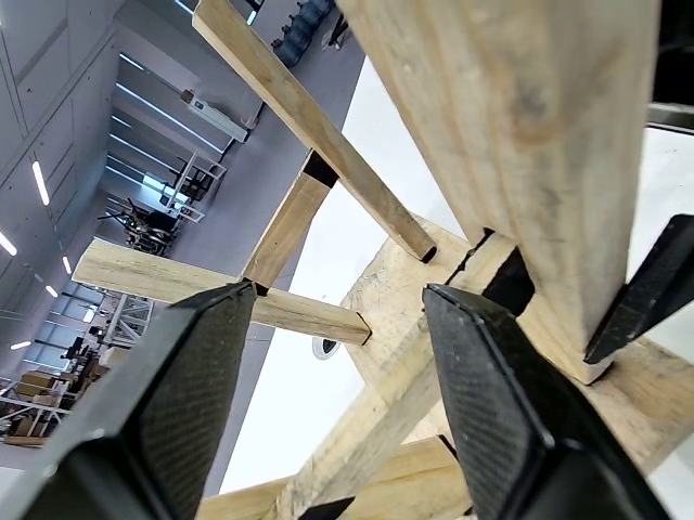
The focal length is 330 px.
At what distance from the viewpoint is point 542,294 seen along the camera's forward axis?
103 millimetres

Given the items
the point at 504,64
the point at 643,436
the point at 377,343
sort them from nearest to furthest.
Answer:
the point at 504,64, the point at 643,436, the point at 377,343

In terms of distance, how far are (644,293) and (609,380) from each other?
0.084 meters

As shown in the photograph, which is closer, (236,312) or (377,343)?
(236,312)

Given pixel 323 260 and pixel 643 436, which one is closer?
pixel 643 436

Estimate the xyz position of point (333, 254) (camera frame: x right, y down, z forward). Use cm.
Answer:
(-1.7, -2.8, 40.9)

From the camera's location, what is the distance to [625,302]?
9.7cm

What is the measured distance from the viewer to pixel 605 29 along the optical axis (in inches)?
1.84

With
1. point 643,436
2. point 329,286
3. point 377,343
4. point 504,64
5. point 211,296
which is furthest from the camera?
point 329,286

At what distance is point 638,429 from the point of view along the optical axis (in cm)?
13.9

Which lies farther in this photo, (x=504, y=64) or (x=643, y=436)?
(x=643, y=436)

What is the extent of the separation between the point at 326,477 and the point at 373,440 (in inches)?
0.72

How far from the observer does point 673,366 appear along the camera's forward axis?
0.458 ft

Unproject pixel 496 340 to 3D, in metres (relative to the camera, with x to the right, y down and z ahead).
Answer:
(0.028, 0.012, 0.063)

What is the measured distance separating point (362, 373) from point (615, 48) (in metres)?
0.268

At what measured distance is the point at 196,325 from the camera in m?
0.068

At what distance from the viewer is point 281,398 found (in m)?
0.369

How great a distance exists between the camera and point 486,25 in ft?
0.158

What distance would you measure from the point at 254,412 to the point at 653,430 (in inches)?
14.55

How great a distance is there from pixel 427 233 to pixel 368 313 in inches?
3.68

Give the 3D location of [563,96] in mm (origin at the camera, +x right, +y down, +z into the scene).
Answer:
(34, -29, 52)

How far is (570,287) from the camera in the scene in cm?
8.9

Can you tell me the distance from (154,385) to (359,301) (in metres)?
0.281
